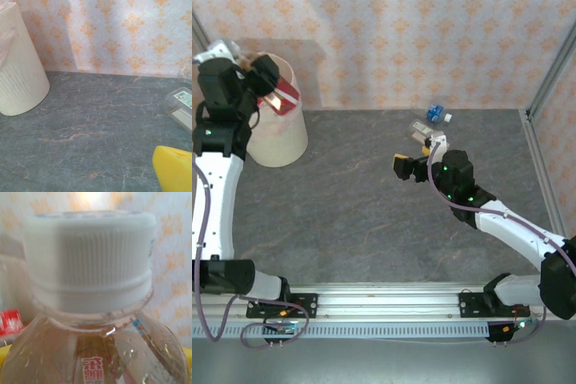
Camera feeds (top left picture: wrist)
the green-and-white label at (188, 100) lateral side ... Right
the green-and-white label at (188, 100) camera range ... 0.31 m
